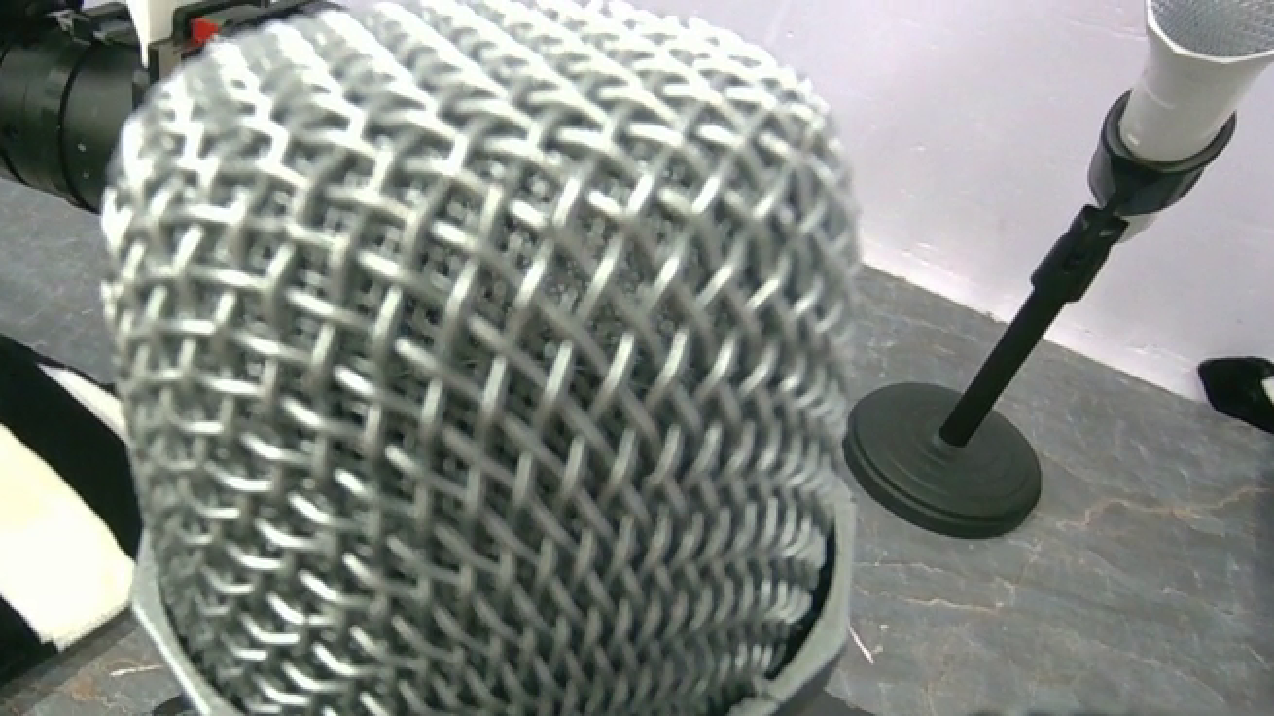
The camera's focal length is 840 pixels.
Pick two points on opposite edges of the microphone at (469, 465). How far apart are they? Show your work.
Actual size ≈ 5.1 cm
Edge pixels: (135, 465), (839, 465)
Size in pixels = 839 − 135 = 704 px
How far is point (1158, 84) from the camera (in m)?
0.291
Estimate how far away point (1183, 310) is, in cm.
56.3
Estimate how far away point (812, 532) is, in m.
0.064
